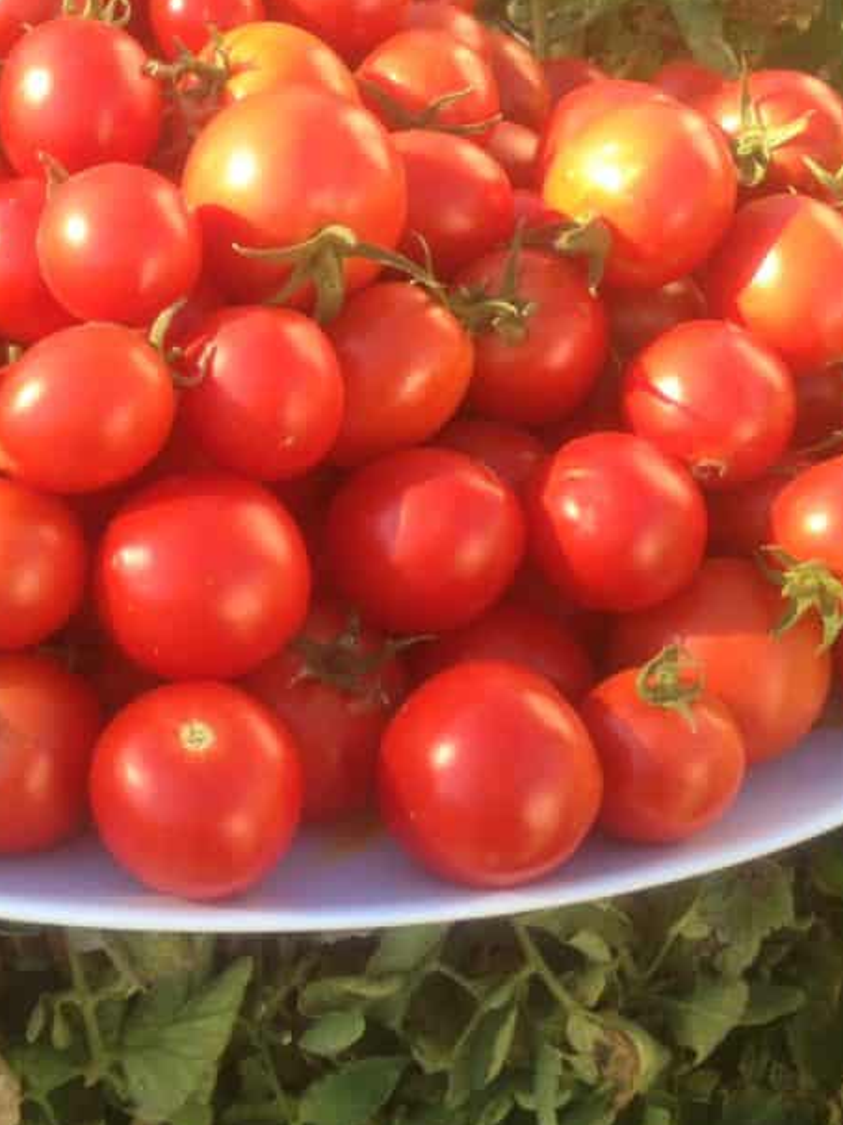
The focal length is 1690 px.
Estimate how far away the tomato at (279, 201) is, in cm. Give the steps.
Edge pixels: (181, 190), (407, 190)
True span ≈ 4.4 cm
Apparent span = 407 - 181 = 226 px
Depth = focal length × true span / apparent span = 1690 × 4.4 / 226 = 32.9 cm
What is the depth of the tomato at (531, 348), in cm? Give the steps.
Edge pixels: (537, 248), (537, 427)
True span ≈ 3.6 cm
Apparent span = 427 - 248 = 179 px
Depth = focal length × true span / apparent span = 1690 × 3.6 / 179 = 34.0 cm
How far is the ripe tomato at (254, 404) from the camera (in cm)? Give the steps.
Edge pixels: (265, 306), (266, 483)
True span ≈ 3.2 cm
Apparent span = √((266 - 265)² + (483 - 306)²) = 177 px
Depth = focal length × true span / apparent span = 1690 × 3.2 / 177 = 30.6 cm
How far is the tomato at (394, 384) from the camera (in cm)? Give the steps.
Edge pixels: (396, 280), (396, 450)
True span ≈ 3.2 cm
Apparent span = 450 - 280 = 170 px
Depth = focal length × true span / apparent span = 1690 × 3.2 / 170 = 31.8 cm
